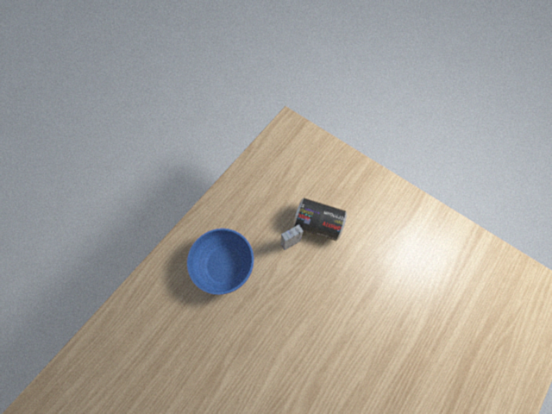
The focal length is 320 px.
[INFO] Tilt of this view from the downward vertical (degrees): 21°
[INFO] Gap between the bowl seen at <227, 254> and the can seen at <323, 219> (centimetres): 11 cm
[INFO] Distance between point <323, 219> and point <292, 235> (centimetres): 8 cm
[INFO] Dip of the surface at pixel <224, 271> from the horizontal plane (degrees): 0°
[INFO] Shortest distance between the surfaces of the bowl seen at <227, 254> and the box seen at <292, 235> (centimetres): 7 cm
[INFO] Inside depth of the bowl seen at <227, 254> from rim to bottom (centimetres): 5 cm
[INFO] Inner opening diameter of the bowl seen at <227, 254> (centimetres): 14 cm
